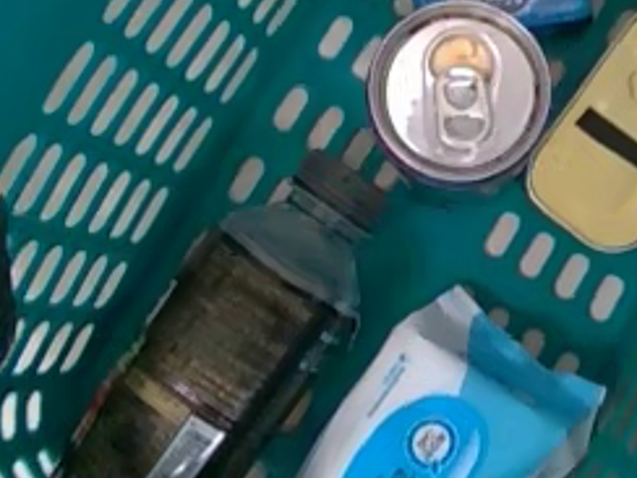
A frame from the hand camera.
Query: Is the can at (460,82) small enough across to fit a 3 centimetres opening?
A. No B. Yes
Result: A
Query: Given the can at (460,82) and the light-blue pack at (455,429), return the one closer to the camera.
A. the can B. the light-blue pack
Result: A
